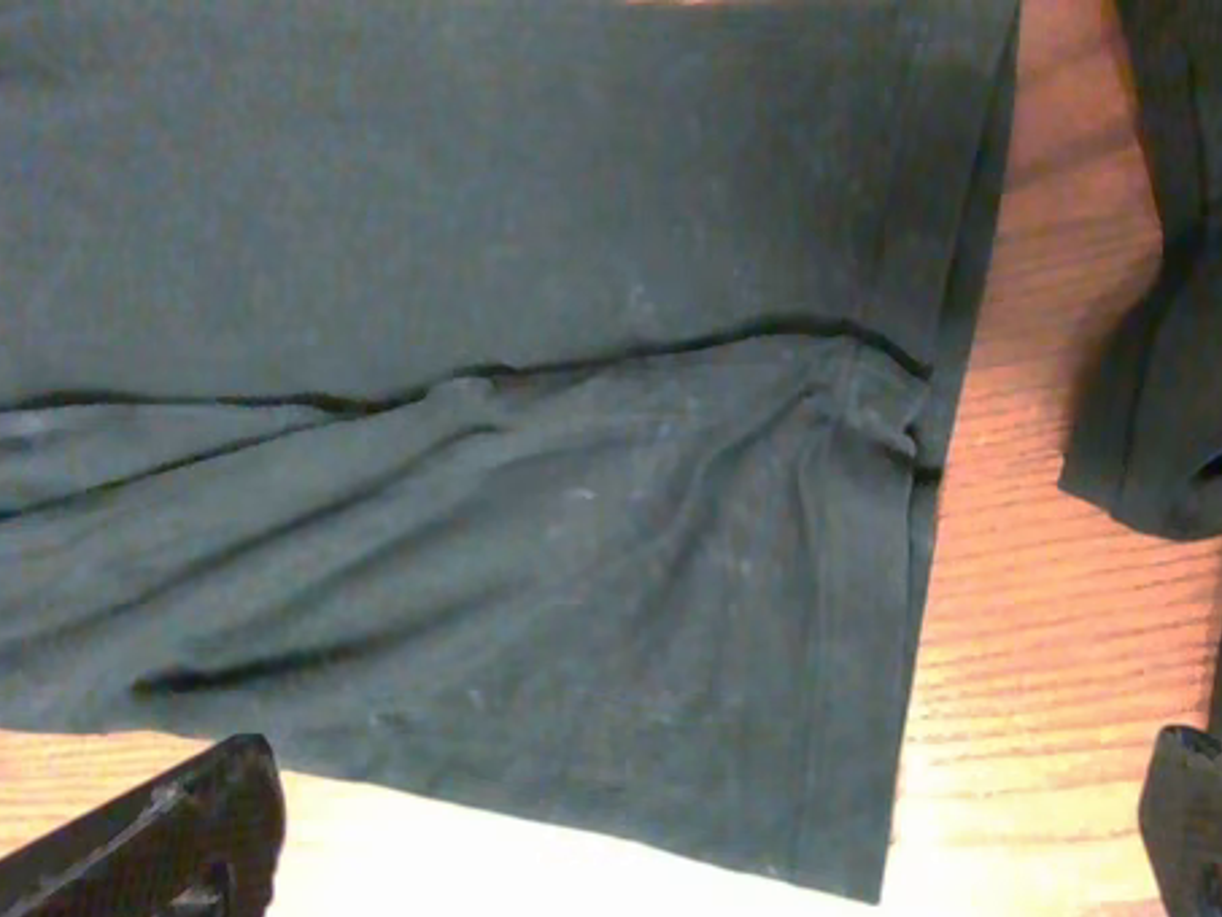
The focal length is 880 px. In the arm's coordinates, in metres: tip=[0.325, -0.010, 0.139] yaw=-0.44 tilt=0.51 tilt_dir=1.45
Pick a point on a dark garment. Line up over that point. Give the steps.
Dark garment: pixel (416, 319)
Where the gripper would land: (799, 638)
Error right in the image ≈ -0.116 m
Error up in the image ≈ 0.092 m
Image right, in the arm's axes = (cos(yaw), sin(yaw)) = (cos(-0.44), sin(-0.44)) = (0.905, -0.426)
Image up, in the arm's axes = (-sin(yaw), cos(yaw)) = (0.426, 0.905)
Move = error right · image right + error up · image up = -0.116 · (0.905, -0.426) + 0.092 · (0.426, 0.905) = (-0.066, 0.133) m
Target = tip + move = (0.325, -0.010) + (-0.066, 0.133) = (0.259, 0.123) m
Length of the move = √((-0.066)² + 0.133²) = 0.148 m
Already lined up (within 0.02 m)? 0.148 ≥ 0.02, so no
